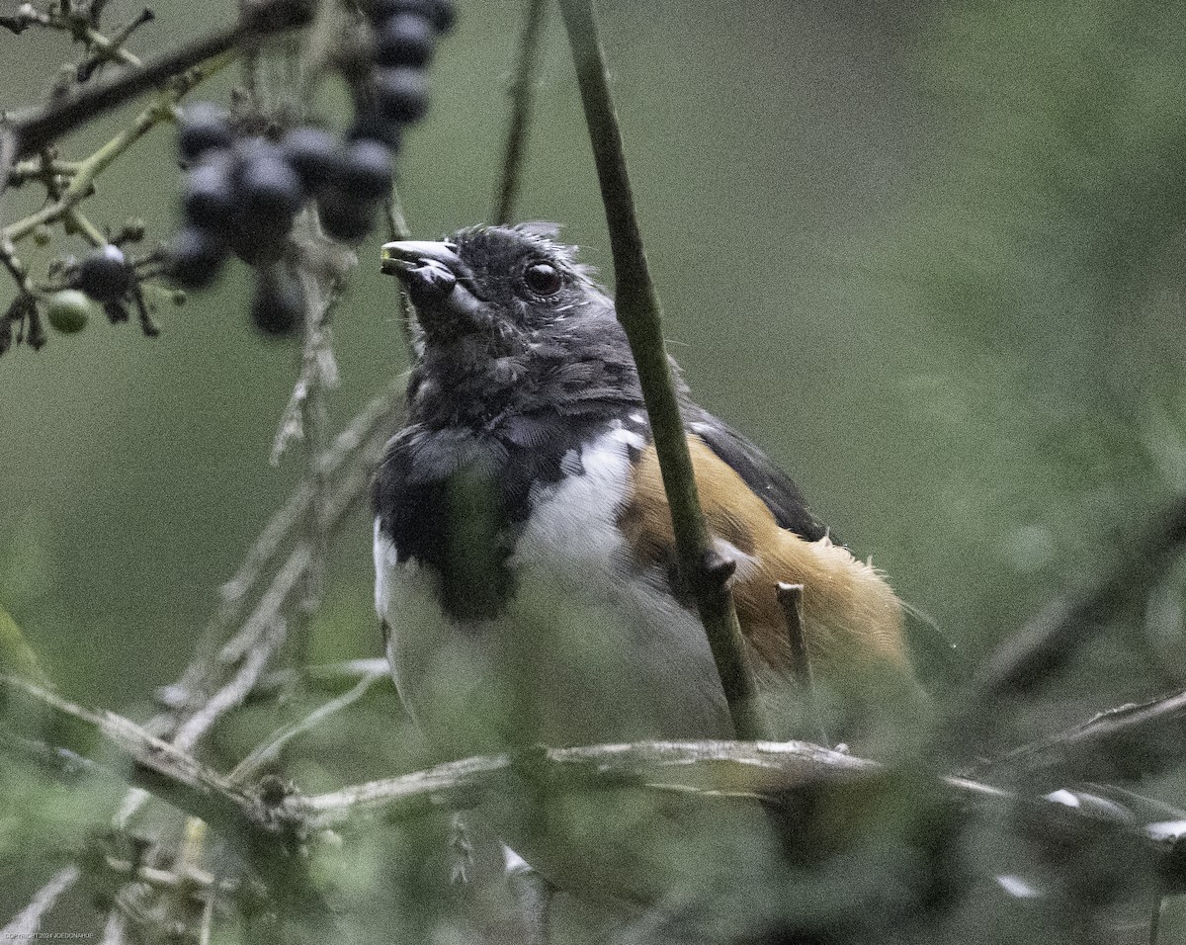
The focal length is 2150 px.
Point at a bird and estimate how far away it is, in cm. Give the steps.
Pixel: (585, 536)
Edge pixels: (385, 247), (741, 854)
Size in the image = sqrt((741 - 385)^2 + (854 - 247)^2) = 704 px
Physical size ≈ 13.0 cm
Distance from the camera = focal length * physical size / size in the image = 2150 * 13.0 / 704 = 39.7 cm
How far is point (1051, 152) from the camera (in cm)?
23.9
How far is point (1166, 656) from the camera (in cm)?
23.2
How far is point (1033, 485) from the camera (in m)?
0.241
